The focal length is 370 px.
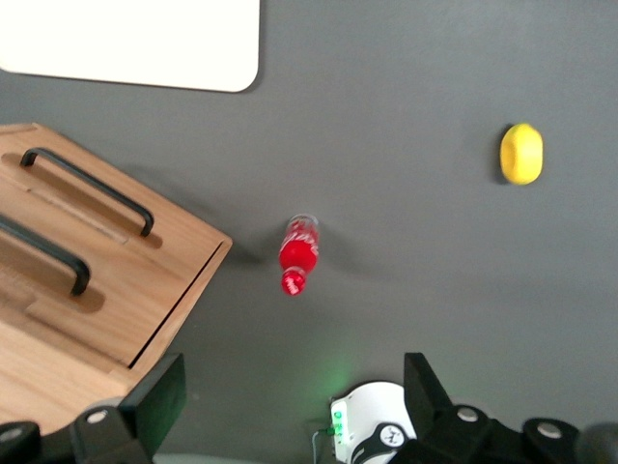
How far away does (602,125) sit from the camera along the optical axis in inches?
20.91

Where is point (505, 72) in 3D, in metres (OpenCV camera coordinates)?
(0.265, -0.220, 0.510)

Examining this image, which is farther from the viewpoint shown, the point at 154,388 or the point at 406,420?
the point at 406,420

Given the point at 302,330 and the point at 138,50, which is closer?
the point at 138,50

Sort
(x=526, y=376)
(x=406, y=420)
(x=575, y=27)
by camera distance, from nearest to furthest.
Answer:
(x=575, y=27) → (x=406, y=420) → (x=526, y=376)

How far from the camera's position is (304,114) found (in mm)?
538

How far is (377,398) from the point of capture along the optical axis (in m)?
0.686

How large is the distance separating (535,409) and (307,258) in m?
0.608

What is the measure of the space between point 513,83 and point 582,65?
0.092 m

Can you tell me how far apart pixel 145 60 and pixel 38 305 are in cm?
36.5

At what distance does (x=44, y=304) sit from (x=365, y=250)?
0.437 metres

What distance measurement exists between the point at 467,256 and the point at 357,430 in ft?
1.180

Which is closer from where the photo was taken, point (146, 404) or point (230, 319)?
point (146, 404)

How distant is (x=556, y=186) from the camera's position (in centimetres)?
56.6

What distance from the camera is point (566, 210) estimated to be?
22.85 inches

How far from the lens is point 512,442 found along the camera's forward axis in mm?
92

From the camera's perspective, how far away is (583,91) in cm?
51.5

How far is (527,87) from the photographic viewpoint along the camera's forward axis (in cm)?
51.6

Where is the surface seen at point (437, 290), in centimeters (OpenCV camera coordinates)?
(21.4, 10.0, 64.0)

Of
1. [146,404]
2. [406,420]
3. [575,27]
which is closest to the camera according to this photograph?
[146,404]

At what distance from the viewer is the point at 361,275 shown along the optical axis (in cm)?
63.3

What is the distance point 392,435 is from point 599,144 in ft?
1.832

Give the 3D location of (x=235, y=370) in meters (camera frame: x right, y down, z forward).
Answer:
(-0.152, 0.268, 0.718)
